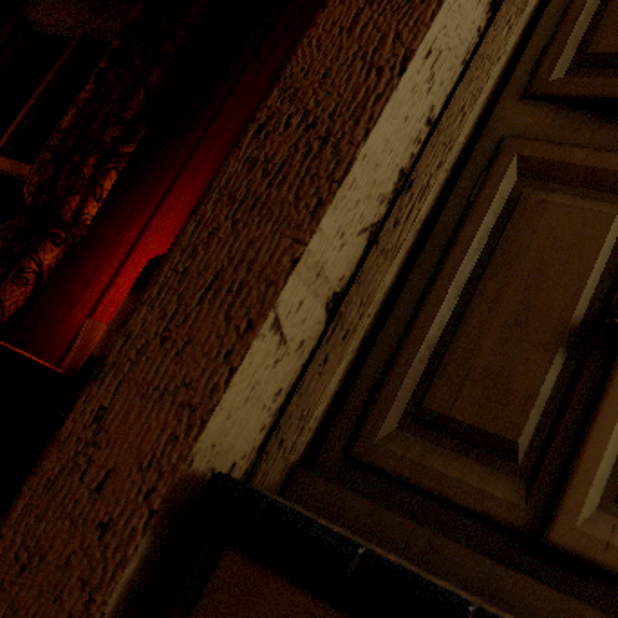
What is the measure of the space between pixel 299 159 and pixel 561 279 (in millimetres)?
419

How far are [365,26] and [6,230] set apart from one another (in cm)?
155

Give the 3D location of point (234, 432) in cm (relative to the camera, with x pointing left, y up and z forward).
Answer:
(10, -17, 78)

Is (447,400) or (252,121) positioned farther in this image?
(252,121)

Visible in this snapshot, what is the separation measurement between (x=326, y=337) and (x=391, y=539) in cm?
32

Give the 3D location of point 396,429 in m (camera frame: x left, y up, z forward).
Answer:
(-0.13, -0.18, 0.82)

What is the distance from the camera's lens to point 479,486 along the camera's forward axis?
28.1 inches

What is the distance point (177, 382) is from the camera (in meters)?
0.79

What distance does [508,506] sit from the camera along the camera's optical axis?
2.25 feet

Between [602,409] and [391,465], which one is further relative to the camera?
[391,465]

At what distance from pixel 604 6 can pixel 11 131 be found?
7.91ft

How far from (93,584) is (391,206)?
682 millimetres

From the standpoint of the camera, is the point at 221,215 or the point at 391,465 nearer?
the point at 391,465

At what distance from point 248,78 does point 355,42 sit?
4.40 ft

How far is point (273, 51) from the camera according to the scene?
224 cm

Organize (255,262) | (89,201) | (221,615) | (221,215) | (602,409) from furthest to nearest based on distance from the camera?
(89,201)
(221,215)
(255,262)
(602,409)
(221,615)

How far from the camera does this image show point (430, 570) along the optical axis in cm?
68

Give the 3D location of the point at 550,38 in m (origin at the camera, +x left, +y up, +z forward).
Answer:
(-0.43, 0.47, 1.05)

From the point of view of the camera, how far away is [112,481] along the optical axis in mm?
759

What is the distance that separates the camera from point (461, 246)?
91 cm

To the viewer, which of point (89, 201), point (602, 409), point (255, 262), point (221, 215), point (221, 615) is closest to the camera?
point (221, 615)

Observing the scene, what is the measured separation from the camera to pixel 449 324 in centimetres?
86

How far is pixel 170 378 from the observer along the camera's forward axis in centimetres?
80
